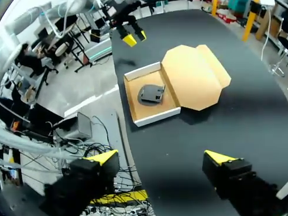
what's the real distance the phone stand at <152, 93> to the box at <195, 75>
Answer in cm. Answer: 15.6 cm.
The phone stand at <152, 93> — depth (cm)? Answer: 40.7 cm.
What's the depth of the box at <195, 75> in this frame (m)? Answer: 0.358 m.
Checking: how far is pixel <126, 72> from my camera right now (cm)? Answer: 50.5 cm.
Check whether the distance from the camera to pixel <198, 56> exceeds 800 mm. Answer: No.
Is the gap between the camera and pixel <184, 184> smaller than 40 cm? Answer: Yes.
